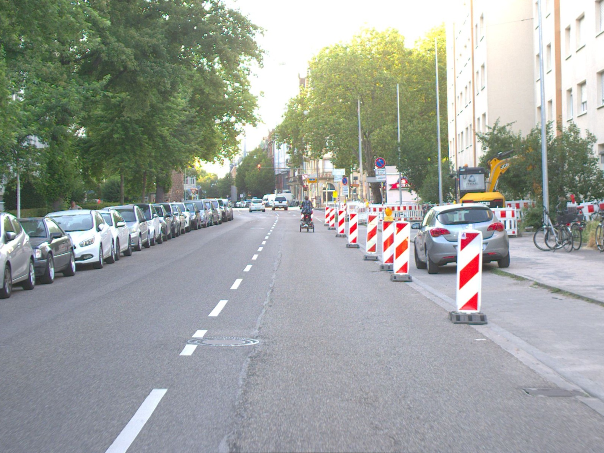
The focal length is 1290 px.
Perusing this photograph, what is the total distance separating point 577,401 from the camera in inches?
406

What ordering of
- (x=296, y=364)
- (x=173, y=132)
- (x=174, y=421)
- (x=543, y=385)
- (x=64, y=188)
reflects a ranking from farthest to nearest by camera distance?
(x=173, y=132) → (x=64, y=188) → (x=296, y=364) → (x=543, y=385) → (x=174, y=421)

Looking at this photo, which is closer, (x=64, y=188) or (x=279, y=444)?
(x=279, y=444)

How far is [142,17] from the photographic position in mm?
59095

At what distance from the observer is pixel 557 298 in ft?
66.6

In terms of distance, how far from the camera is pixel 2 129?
3093 cm

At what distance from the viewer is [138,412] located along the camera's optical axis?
9.45 m

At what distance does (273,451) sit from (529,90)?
63.6 m

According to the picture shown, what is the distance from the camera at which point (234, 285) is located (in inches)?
940

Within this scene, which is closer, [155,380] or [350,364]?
[155,380]

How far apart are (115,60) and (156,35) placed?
3.77 meters

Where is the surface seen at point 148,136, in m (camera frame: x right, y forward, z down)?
(-8.59, 72.34, -5.00)

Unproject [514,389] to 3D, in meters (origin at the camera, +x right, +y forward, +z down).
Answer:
(1.78, 10.79, 1.35)

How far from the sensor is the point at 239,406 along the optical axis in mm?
9756

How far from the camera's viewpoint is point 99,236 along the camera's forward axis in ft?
102

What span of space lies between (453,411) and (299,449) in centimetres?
207

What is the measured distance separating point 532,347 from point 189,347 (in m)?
3.67

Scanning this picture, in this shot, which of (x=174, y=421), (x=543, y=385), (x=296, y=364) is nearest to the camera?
(x=174, y=421)

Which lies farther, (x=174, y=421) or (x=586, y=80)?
(x=586, y=80)

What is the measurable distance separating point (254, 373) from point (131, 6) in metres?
44.2

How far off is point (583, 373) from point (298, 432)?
400 centimetres

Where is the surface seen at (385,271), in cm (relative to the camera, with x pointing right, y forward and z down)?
(185, 2859, 100)

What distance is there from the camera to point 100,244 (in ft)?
102
